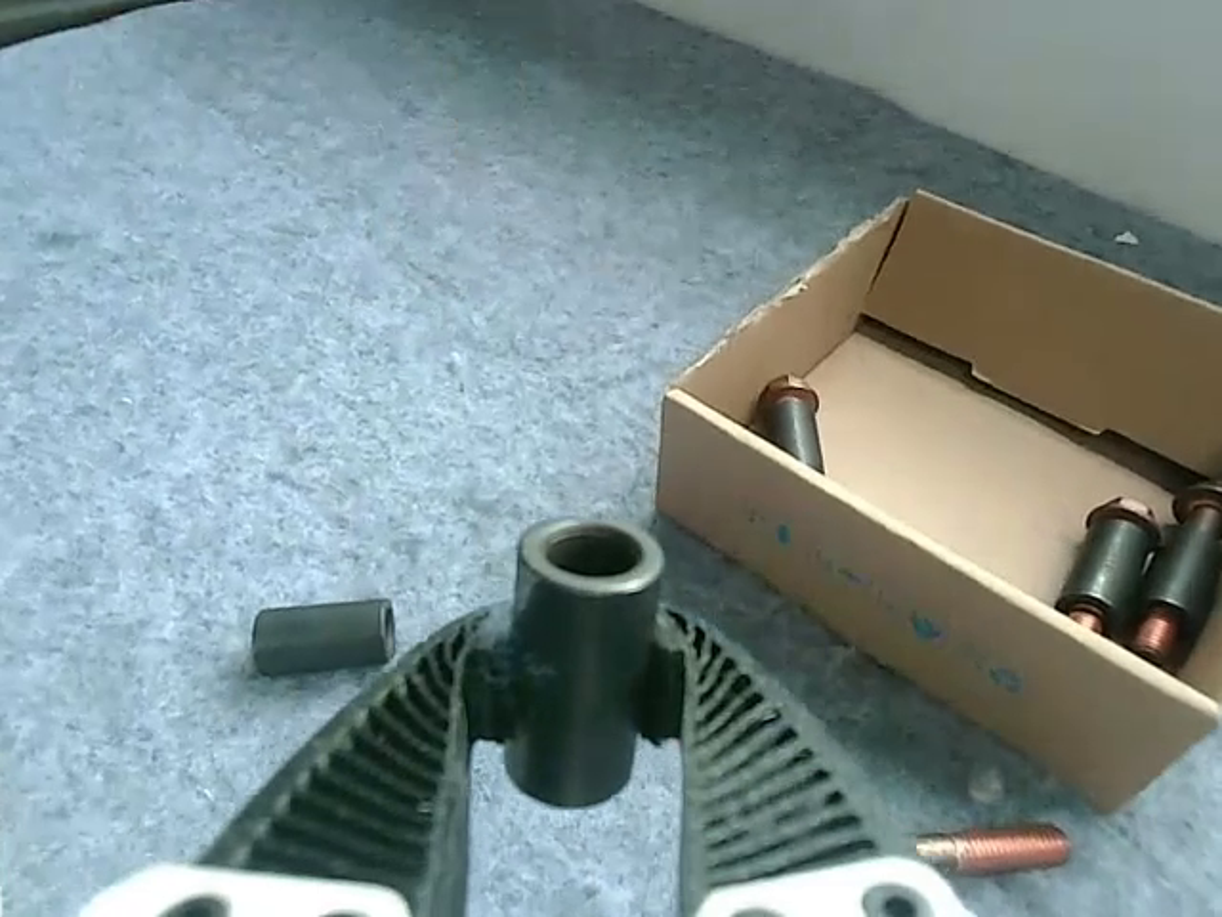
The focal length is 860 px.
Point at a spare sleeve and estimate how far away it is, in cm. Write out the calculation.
Pixel: (319, 635)
Endpoints: (320, 605), (326, 671)
Size in the image = sqrt((326 - 320)**2 + (671 - 605)**2) = 66 px
True size ~ 1.8 cm
Depth = focal length * true size / size in the image = 860 * 1.8 / 66 = 23.5 cm
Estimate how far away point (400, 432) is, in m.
0.300
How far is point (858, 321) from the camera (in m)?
0.344
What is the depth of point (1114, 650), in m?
0.191
